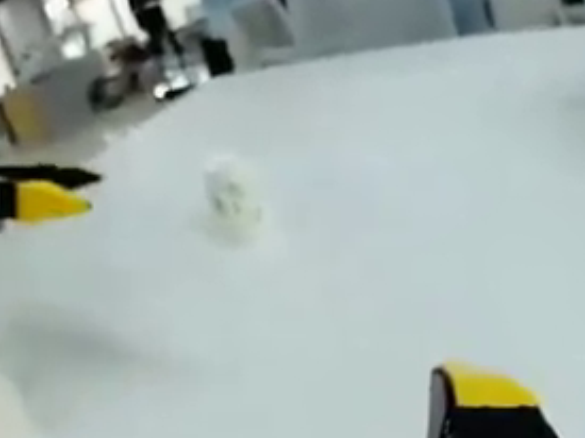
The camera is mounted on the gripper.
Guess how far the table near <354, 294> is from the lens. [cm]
It's 35.6 cm away.
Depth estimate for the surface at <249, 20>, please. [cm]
About 227.6 cm from the camera.
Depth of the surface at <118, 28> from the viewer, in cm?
Maybe 469.9 cm.
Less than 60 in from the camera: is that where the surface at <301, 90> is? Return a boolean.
True
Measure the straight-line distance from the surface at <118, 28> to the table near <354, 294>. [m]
Around 5.323 m, point to point.
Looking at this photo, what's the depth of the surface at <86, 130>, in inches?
It's 176.8 in away.
